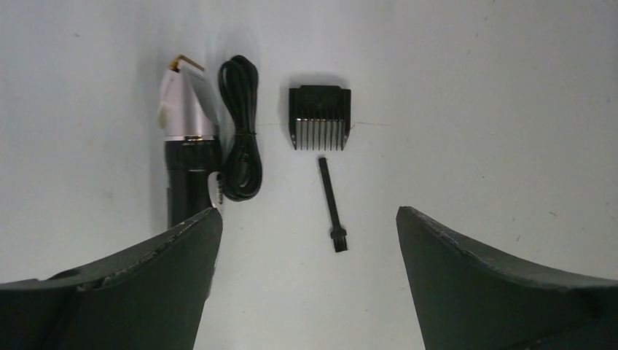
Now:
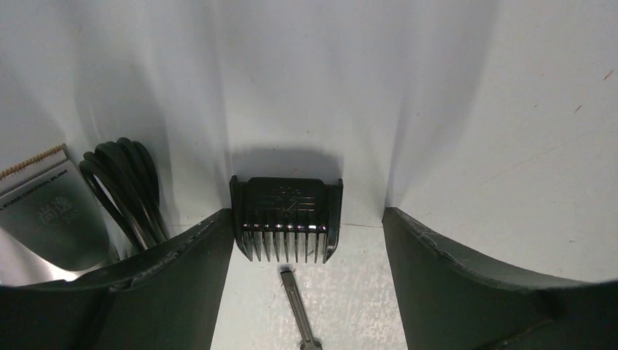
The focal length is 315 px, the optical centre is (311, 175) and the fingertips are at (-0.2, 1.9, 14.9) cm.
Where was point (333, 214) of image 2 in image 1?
[346, 109]
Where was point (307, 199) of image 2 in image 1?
[331, 98]
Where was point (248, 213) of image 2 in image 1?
[297, 109]
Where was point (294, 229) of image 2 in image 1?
[323, 119]
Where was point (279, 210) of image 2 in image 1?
[315, 105]
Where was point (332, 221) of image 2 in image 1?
[346, 115]
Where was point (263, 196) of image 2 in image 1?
[306, 96]
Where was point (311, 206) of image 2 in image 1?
[333, 103]
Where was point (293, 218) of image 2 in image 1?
[322, 112]
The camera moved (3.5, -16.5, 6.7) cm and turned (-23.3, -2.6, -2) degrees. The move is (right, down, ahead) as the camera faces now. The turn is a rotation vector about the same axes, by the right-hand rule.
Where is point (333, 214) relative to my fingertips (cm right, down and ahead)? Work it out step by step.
In image 1: (346, 109)
Lens distortion: small
Without the rotation = (346, 109) rotated by (23.3, 2.6, 2) degrees = (374, -46)
Shift in y = -46 - 214 = -260 px
Pixels from centre = -46 - 175 = -221 px
Depth = (focal length × move down - pixels from centre × move ahead) / shift = (315 × (-16.5) - (-221) × 6.7) / (-260) = (-5197.5 - (-1480.7)) / (-260) = -3716.8 / (-260) = 14.3 cm
Right of the camera = (x - centre x) × depth / focal length = (333 - 311) × 14.3 / 315 = 1.0 cm
Down from the camera = (y - centre y) × depth / focal length = (214 - 175) × 14.3 / 315 = 1.8 cm
From the fingertips = (right, down, depth) - fingertips = (1.0, 1.8, 14.3) - (-0.2, 1.9, 14.9) = (1.2, -0.1, -0.6) cm
Would closing now pinch that exact spot? yes
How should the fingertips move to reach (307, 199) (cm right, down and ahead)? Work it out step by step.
In image 1: (331, 98)
Lens distortion: small
Without the rotation = (331, 98) rotated by (23.3, 2.6, 2) degrees = (357, -62)
Shift in y = -62 - 199 = -261 px
Pixels from centre = -62 - 175 = -237 px
Depth = (focal length × move down - pixels from centre × move ahead) / shift = (315 × (-16.5) - (-237) × 6.7) / (-261) = (-5197.5 - (-1587.9)) / (-261) = -3609.6 / (-261) = 13.8 cm
Right of the camera = (x - centre x) × depth / focal length = (307 - 311) × 13.8 / 315 = -0.2 cm
Down from the camera = (y - centre y) × depth / focal length = (199 - 175) × 13.8 / 315 = 1.1 cm
From the fingertips = (right, down, depth) - fingertips = (-0.2, 1.1, 13.8) - (-0.2, 1.9, 14.9) = (0.0, -0.8, -1.1) cm
Would closing now pinch that exact spot? maybe
